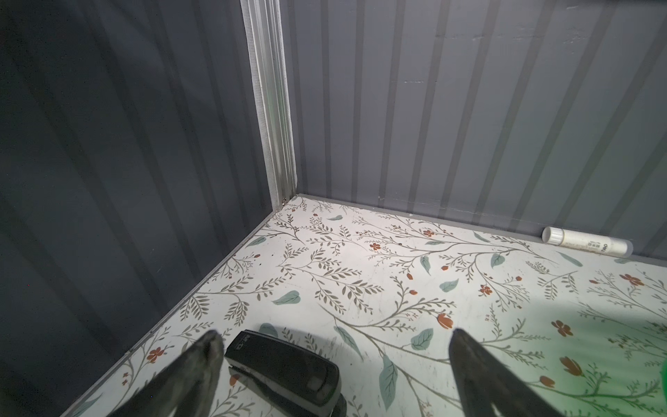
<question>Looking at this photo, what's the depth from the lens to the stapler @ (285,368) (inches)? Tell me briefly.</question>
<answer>Around 6.8 in.</answer>
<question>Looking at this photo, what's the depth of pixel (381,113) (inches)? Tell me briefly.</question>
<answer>Around 14.8 in.</answer>
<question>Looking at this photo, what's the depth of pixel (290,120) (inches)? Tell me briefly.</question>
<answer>Around 17.0 in.</answer>
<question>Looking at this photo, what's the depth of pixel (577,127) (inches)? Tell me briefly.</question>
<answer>Around 12.1 in.</answer>
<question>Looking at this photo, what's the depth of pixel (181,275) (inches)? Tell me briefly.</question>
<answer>Around 11.7 in.</answer>
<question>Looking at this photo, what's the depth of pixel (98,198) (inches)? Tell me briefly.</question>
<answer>Around 8.2 in.</answer>
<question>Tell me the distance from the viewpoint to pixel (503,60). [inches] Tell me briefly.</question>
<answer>Roughly 11.8 in from the viewpoint.</answer>
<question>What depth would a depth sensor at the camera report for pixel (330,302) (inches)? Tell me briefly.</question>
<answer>I'd say 10.6 in.</answer>
